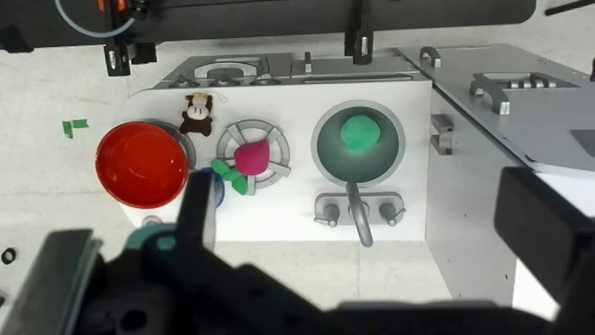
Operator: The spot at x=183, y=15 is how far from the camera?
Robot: about 68 centimeters
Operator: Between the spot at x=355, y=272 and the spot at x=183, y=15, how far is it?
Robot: about 101 centimeters
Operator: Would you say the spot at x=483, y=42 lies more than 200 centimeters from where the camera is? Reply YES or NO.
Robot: NO
